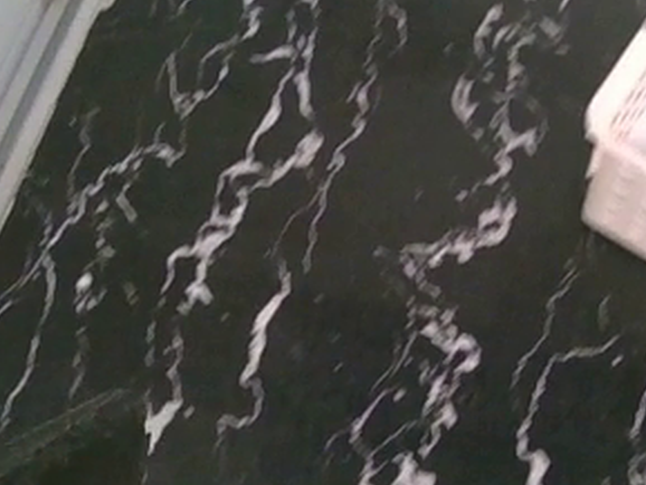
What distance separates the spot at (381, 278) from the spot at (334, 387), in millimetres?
I'd say 60 millimetres.

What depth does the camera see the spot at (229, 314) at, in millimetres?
Roughly 435 millimetres from the viewpoint.

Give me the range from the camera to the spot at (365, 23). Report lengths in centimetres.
I'd say 50.4 centimetres.

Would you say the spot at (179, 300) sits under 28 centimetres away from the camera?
No.

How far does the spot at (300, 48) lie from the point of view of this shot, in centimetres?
Somewhere near 50.0 centimetres.

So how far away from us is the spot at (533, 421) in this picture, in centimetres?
I'd estimate 39.7 centimetres.

